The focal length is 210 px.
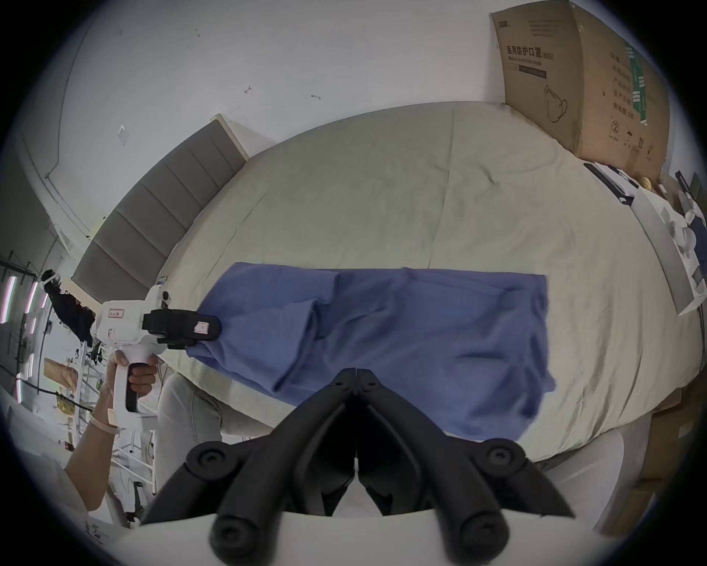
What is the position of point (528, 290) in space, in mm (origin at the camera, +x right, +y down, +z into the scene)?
(199, 8, 185)

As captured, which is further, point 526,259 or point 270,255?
point 270,255

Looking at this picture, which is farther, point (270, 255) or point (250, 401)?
point (270, 255)

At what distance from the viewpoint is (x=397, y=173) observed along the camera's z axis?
0.39m

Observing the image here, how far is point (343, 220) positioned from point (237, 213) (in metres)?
0.41

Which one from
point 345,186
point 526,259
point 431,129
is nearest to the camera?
point 526,259

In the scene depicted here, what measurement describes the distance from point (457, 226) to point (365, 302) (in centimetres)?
17.3

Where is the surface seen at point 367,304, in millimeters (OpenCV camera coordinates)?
(17, 24, 241)

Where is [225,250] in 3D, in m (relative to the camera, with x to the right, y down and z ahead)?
(-0.317, -0.083, 0.456)

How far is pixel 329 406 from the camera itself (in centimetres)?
6.7

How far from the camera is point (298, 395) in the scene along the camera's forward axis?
0.21m

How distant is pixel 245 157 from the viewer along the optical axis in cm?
106.0

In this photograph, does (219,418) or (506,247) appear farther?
(219,418)

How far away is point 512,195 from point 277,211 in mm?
488

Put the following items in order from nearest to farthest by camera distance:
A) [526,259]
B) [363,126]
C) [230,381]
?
[526,259]
[230,381]
[363,126]

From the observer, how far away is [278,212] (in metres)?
0.46

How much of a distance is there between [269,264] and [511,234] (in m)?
0.37

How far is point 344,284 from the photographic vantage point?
267mm

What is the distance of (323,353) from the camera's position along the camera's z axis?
0.734 feet

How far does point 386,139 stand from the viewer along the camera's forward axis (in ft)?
1.68

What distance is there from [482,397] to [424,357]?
0.229ft

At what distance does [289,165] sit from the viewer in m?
0.64

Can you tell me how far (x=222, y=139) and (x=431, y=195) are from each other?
124.9 cm
